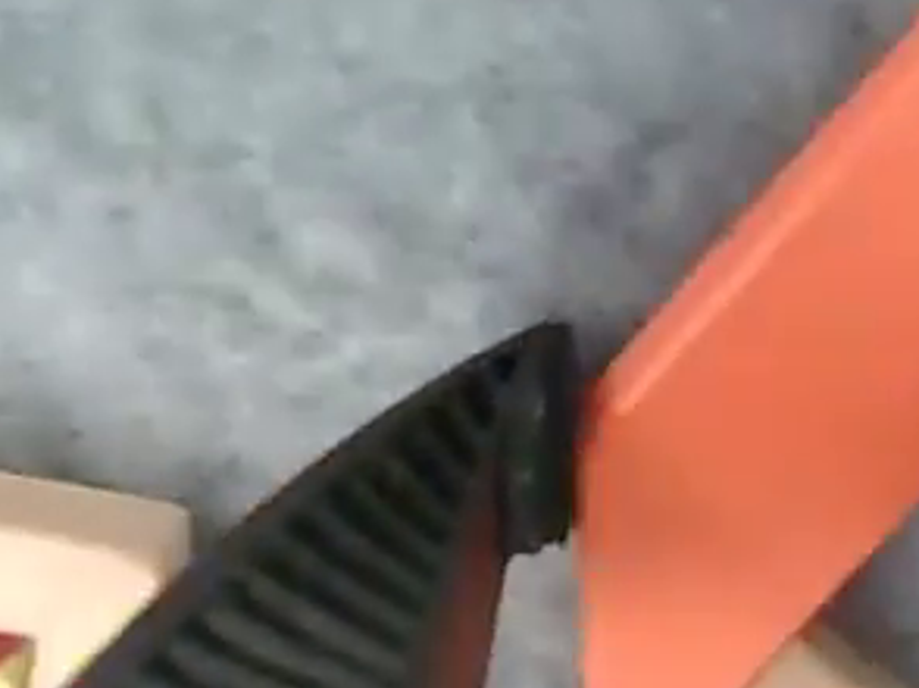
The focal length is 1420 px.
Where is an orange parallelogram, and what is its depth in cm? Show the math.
Location: (792, 401)
Edges: (670, 301), (908, 512)
Size in the image = √((908 - 670)² + (512 - 301)²) = 318 px
Actual size ≈ 2.6 cm
Distance from the camera = focal length × actual size / size in the image = 1420 × 2.6 / 318 = 11.6 cm
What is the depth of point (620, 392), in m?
0.112
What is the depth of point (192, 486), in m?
0.127
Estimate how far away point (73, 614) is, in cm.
12.0
